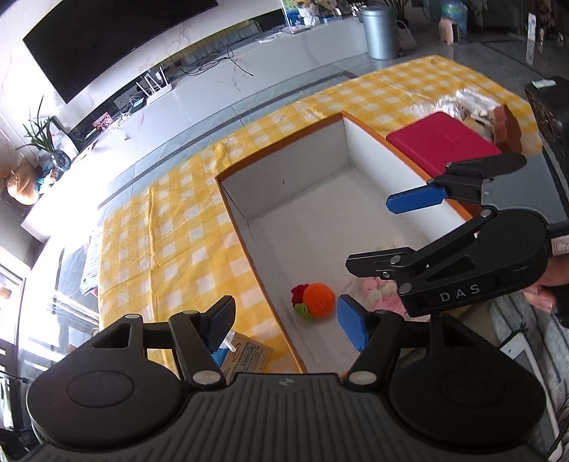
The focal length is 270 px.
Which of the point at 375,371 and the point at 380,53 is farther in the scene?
the point at 380,53

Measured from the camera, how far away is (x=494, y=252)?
3.55 inches

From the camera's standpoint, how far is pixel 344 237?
363 millimetres

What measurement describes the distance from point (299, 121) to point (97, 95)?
168.8 cm

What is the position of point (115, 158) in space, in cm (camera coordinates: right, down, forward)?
(-115.0, -53.3, 147.6)

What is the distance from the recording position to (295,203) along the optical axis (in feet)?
1.37

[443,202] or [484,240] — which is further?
[443,202]

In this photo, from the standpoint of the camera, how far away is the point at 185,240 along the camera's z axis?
454 millimetres

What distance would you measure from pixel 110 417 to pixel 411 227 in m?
0.37

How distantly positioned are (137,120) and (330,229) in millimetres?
1587

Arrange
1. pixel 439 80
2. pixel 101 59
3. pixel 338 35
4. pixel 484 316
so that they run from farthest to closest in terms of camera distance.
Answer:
pixel 338 35 > pixel 101 59 > pixel 439 80 > pixel 484 316

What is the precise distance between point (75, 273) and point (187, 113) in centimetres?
123.5

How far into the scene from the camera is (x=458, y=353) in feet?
0.20

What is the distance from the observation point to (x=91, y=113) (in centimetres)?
137.3

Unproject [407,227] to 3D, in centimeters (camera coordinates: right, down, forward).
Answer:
(16.8, -1.2, 34.0)

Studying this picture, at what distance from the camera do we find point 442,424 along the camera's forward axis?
38 mm

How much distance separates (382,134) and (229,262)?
14.17 inches

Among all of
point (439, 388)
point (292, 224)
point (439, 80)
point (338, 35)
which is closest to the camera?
point (439, 388)

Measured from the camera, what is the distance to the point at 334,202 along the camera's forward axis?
39.9 cm

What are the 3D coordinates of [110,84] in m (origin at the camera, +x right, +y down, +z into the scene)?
(-1.193, -1.039, 1.293)

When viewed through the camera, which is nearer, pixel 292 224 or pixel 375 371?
pixel 375 371

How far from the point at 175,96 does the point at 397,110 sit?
1.42m

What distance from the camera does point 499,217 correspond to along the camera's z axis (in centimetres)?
10.3
